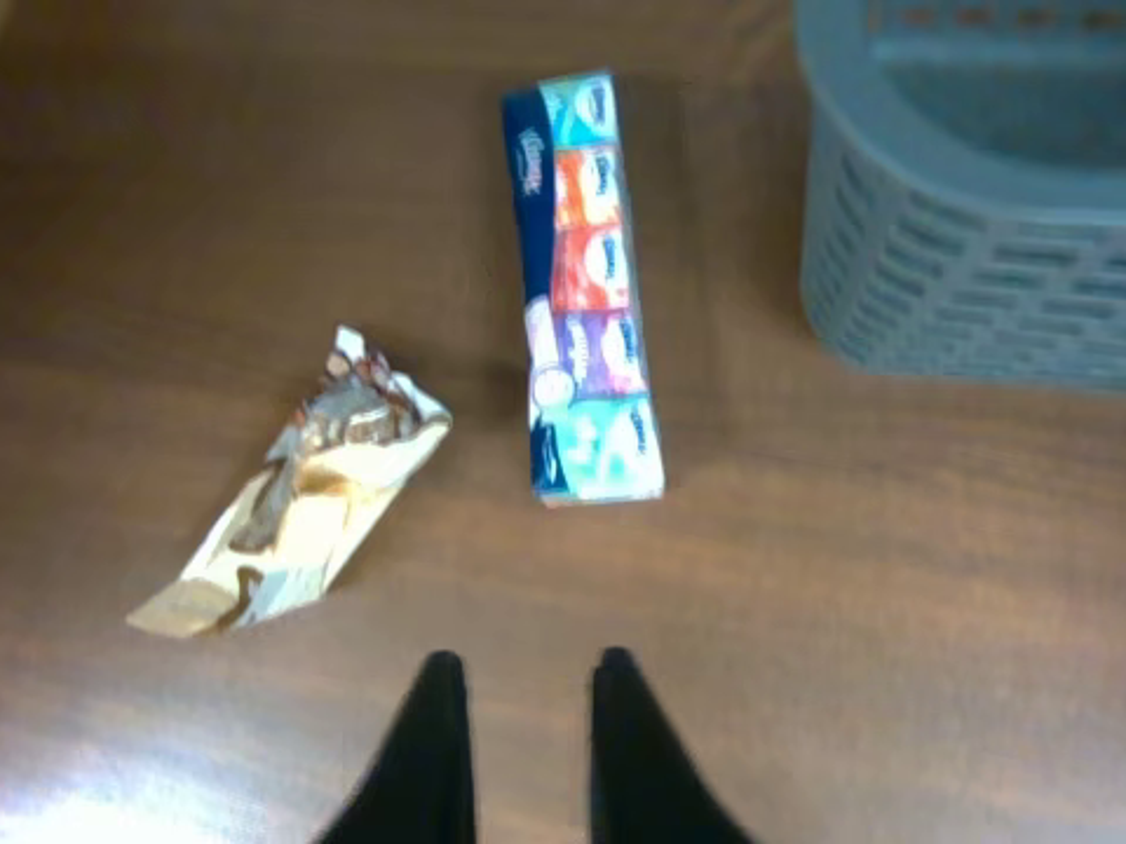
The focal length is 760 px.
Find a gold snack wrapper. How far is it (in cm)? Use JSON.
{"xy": [367, 430], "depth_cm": 44.9}
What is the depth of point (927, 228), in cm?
25.5
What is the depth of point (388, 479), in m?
0.46
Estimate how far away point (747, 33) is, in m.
0.54
